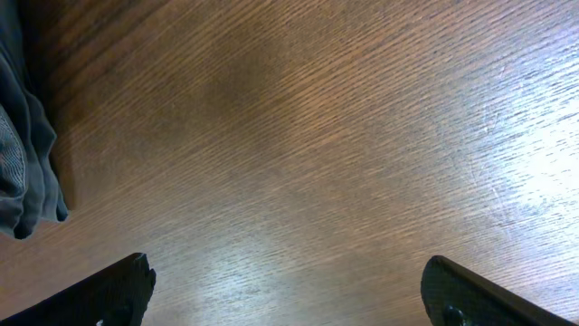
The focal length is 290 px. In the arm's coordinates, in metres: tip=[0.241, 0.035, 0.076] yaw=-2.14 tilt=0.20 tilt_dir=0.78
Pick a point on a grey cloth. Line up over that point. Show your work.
Grey cloth: pixel (31, 194)
Where the gripper would land: (316, 164)
Offset right in the image ≈ -0.211 m
Offset up in the image ≈ -0.038 m
Image right, in the arm's axes = (cos(yaw), sin(yaw)) = (cos(-2.14), sin(-2.14)) = (-0.539, -0.842)
Image up, in the arm's axes = (-sin(yaw), cos(yaw)) = (0.842, -0.539)
Move = offset right × image right + offset up × image up = -0.211 × (-0.539, -0.842) + (-0.038) × (0.842, -0.539) = (0.082, 0.198) m
Target = tip + move = (0.241, 0.035) + (0.082, 0.198) = (0.323, 0.233) m
Length of the move = √(0.082² + 0.198²) = 0.214 m
Lined up already (within 0.02 m)? 0.214 ≥ 0.02, so no
